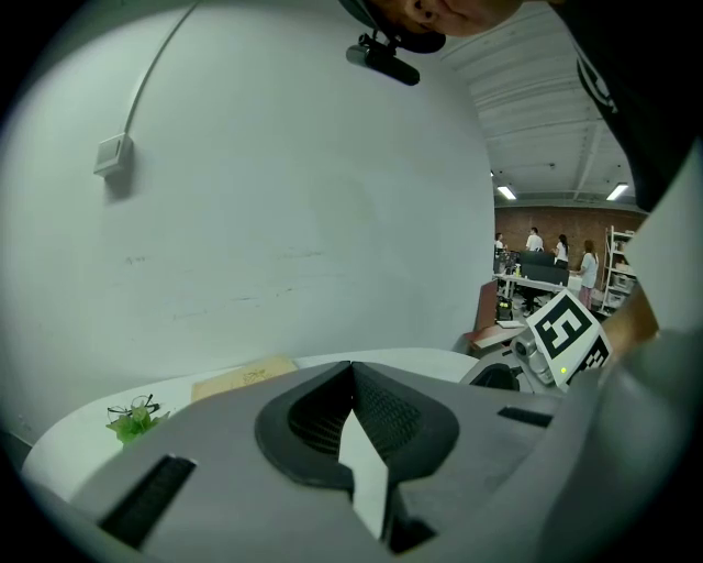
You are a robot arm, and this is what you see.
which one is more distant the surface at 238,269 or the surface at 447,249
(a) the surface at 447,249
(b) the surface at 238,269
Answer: a
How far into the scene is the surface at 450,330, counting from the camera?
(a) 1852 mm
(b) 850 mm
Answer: b
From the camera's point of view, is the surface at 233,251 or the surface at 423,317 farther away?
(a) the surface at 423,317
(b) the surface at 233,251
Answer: a
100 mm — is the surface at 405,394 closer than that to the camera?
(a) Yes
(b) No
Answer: a
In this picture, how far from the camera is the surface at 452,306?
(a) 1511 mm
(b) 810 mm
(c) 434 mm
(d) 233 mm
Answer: b
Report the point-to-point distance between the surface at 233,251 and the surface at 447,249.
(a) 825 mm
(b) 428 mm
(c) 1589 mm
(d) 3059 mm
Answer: a
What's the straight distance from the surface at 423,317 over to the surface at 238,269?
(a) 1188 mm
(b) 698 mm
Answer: b
